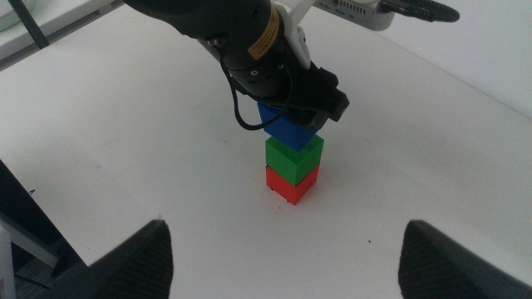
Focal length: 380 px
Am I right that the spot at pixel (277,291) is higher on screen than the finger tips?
No.
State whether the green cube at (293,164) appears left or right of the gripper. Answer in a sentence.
For alignment with the green cube at (293,164), the direction of travel is right.
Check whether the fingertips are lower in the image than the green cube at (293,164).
Yes.
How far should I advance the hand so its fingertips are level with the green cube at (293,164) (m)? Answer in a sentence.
Along the gripper's pointing direction, the green cube at (293,164) lies ahead of the fingertips by 0.291 meters.
